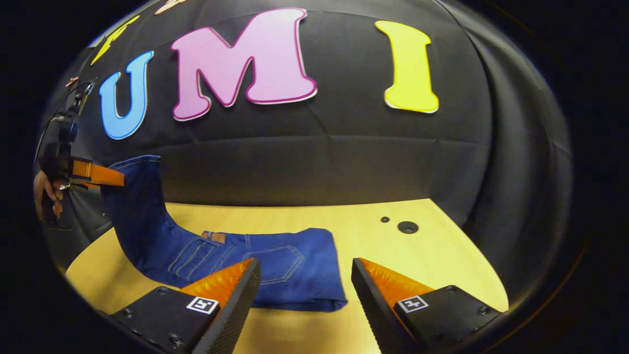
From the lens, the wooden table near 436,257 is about 28 centimetres away.
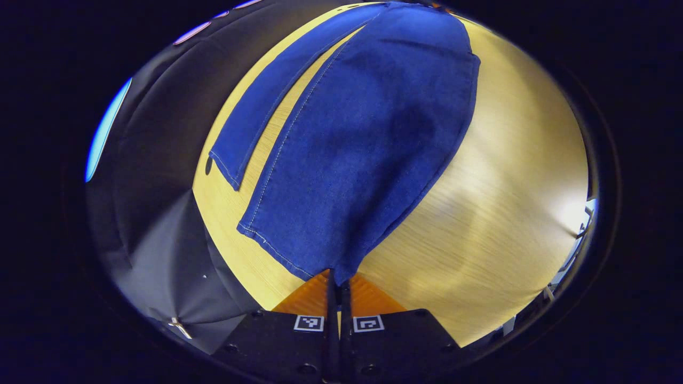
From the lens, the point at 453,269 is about 11 centimetres away.
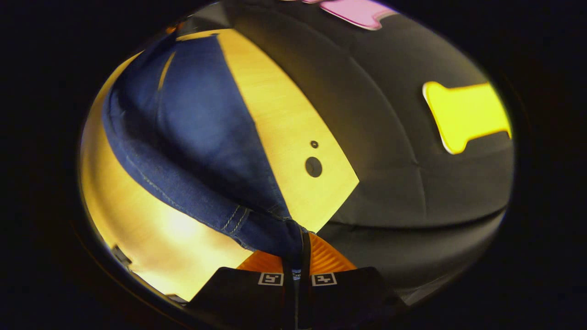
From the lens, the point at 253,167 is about 27 centimetres away.
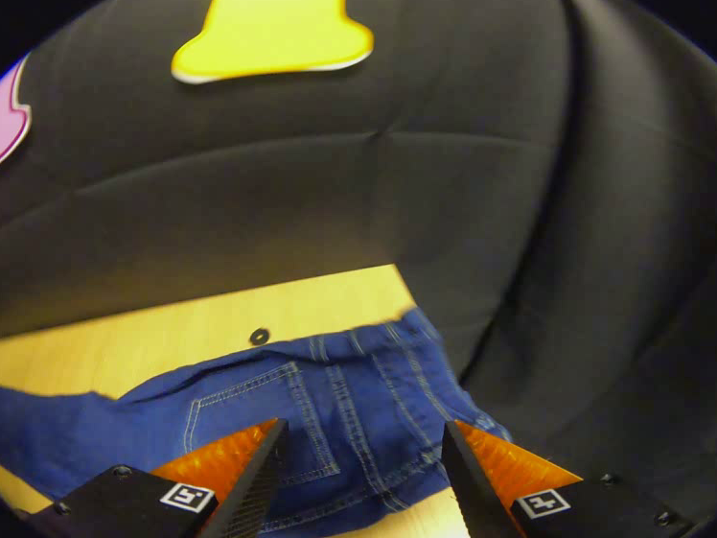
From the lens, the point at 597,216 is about 30 centimetres away.
